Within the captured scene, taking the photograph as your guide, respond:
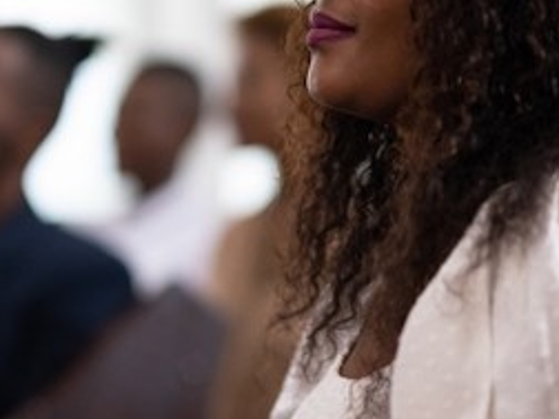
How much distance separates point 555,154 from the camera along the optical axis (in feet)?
5.91

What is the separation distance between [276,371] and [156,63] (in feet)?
15.1

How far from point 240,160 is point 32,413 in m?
7.32

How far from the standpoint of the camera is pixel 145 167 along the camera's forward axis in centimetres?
682

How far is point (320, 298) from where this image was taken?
2.18 meters

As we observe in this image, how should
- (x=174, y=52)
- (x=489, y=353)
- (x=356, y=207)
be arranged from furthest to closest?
(x=174, y=52)
(x=356, y=207)
(x=489, y=353)

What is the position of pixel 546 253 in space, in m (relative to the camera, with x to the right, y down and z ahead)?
(0.19, 0.03, 1.73)

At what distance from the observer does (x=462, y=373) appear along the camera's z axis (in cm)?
174

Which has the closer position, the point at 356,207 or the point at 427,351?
the point at 427,351

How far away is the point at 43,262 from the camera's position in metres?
4.76

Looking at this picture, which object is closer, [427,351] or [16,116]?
[427,351]

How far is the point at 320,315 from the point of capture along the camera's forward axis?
7.05 ft

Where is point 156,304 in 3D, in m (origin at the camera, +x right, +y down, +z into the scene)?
(-0.10, 0.08, 1.94)

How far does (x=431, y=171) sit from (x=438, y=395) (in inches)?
8.0

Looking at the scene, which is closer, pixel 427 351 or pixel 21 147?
pixel 427 351

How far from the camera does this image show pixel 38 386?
4713 millimetres

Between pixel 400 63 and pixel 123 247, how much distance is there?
4613 mm

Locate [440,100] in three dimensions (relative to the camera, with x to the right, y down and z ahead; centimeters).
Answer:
(13, -9, 188)

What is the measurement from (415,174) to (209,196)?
6742 mm

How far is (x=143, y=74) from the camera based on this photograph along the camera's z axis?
22.9 ft

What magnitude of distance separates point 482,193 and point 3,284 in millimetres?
3005

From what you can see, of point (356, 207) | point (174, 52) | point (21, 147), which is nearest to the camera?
point (356, 207)

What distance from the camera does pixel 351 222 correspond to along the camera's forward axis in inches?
85.3
